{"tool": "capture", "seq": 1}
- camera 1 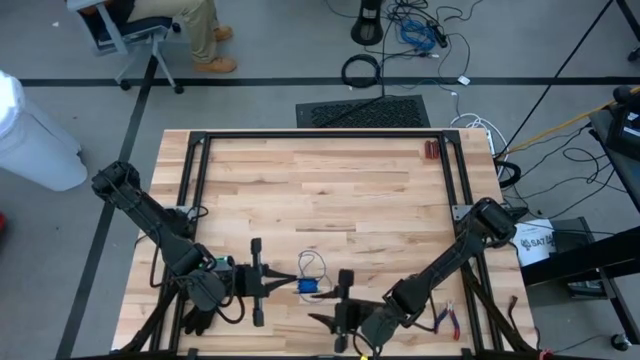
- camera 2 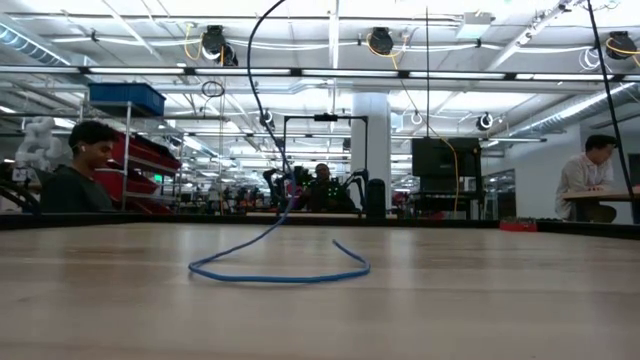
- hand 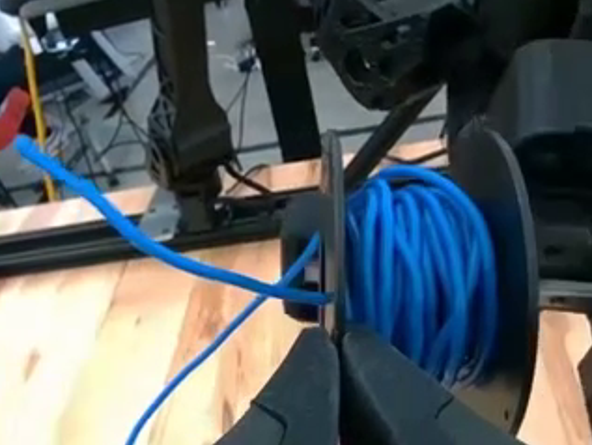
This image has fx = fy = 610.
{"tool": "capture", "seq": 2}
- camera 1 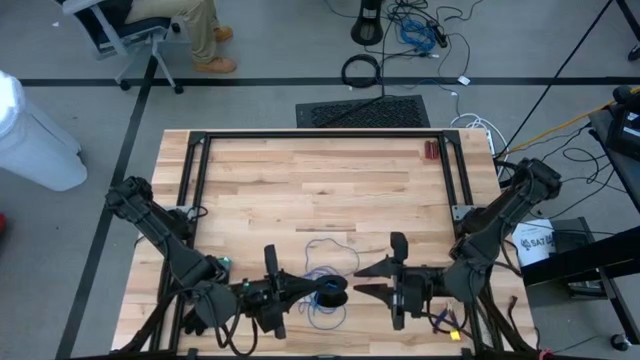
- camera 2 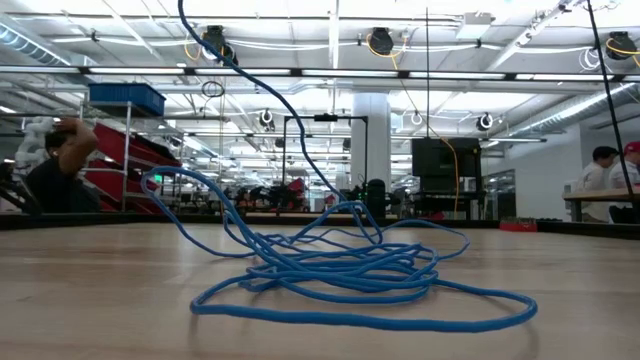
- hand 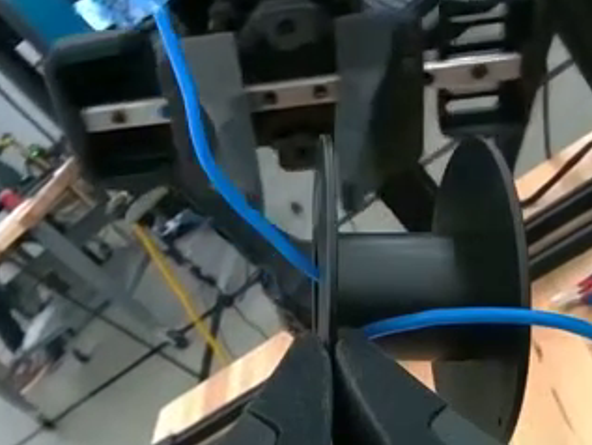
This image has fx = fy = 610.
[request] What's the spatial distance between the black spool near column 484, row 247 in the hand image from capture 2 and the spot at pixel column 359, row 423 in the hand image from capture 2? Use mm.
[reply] 70
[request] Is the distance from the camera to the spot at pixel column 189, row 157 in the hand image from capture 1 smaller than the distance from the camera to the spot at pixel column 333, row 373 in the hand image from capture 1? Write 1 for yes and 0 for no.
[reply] 0
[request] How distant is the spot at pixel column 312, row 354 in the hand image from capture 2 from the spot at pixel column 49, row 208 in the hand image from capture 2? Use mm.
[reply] 2959
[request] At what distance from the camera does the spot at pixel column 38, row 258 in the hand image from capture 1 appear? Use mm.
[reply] 739
